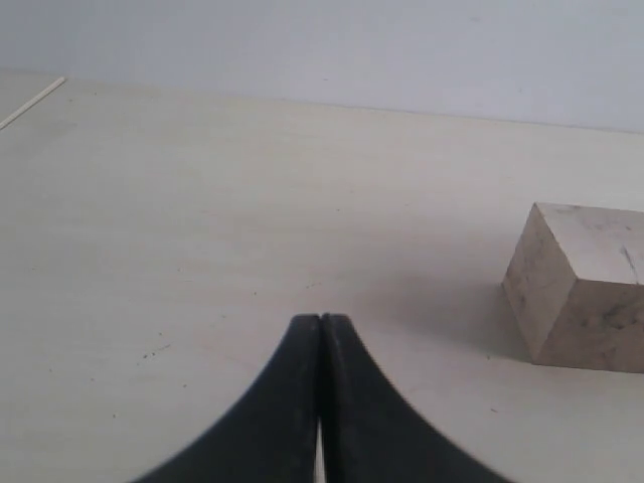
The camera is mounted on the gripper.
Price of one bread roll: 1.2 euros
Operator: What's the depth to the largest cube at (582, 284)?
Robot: 11.2 in
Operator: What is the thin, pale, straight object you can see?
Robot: It looks like a thin, light-coloured stick or rod.
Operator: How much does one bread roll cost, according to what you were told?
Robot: One bread roll costs 1.2 euros.
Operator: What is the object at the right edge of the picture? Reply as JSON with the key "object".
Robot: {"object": "pinkish-grey block"}
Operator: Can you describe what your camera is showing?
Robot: A pale, lightly marked surface with a pinkish-grey block on the right, a thin pale stick at the upper left, and a dark pointed shape, probably part of the gripper, at the bottom.
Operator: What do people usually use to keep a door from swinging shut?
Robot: A doorstop
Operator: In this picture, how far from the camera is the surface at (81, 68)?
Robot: 26.8 in
